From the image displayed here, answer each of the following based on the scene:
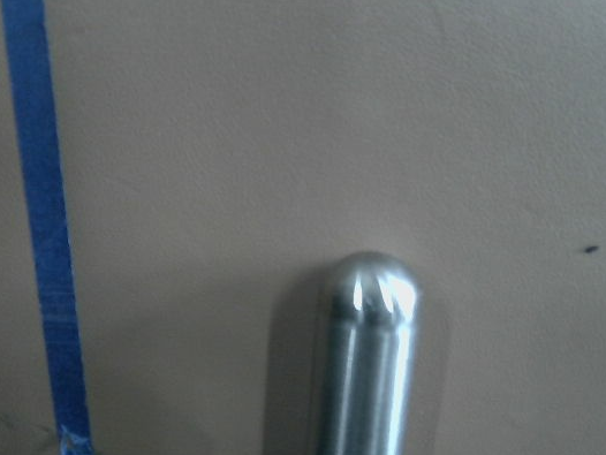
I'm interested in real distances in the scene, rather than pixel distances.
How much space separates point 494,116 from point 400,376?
0.07m

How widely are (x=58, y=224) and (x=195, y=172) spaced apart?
38 mm

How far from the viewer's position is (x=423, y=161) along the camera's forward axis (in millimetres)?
129

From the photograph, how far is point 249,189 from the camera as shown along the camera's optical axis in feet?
0.43

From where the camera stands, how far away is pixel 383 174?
0.426 feet

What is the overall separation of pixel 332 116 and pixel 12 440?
132mm

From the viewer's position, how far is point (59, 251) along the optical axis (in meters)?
0.14

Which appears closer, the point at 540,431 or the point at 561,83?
the point at 561,83

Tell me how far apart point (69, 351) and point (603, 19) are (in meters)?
0.16

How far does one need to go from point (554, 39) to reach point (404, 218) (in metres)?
0.05

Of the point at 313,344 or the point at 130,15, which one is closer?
the point at 130,15

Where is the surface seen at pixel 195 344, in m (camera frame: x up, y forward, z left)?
(-0.032, 0.146, 0.029)

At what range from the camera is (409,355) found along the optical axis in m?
0.14

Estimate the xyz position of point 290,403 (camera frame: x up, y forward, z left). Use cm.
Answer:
(-5.0, 15.1, 0.3)

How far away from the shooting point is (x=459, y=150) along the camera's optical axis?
0.419 ft

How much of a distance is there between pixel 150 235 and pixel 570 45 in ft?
0.36

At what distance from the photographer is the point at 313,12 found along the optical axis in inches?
4.69

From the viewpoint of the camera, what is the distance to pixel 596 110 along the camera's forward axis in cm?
12.4

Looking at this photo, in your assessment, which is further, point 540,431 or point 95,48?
point 540,431

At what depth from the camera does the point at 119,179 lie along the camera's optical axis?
5.20 inches

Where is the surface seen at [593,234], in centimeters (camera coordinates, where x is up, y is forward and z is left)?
(-0.2, 13.3, -7.3)
